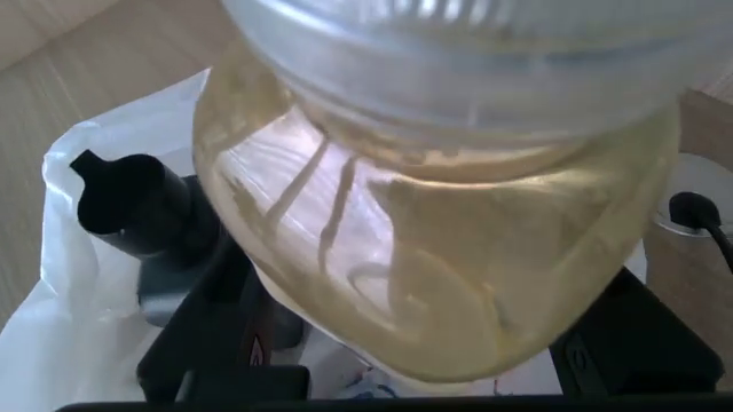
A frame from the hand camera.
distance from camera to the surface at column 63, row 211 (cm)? approx. 20.1 centimeters
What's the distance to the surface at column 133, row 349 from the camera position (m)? approx. 0.207 meters
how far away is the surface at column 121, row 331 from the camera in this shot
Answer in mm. approx. 204 millimeters
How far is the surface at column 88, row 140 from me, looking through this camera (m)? approx. 0.209 meters
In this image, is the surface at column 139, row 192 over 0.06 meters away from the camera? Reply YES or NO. YES
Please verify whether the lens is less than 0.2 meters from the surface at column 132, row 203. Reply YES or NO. YES
